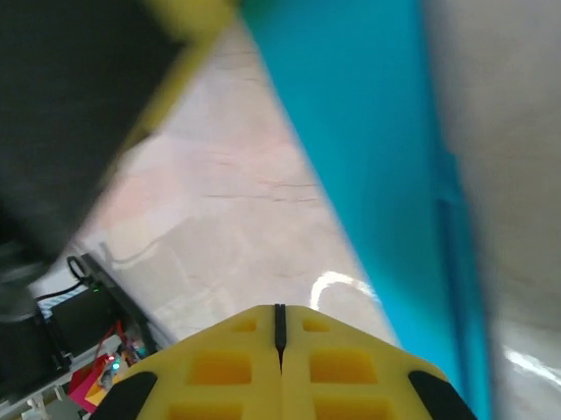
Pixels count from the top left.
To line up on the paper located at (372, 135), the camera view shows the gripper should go up.
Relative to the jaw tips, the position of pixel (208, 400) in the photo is lower.
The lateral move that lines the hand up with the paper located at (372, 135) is 22 mm to the right.
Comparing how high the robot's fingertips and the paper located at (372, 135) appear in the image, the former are lower.
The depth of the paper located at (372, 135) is 96 mm.
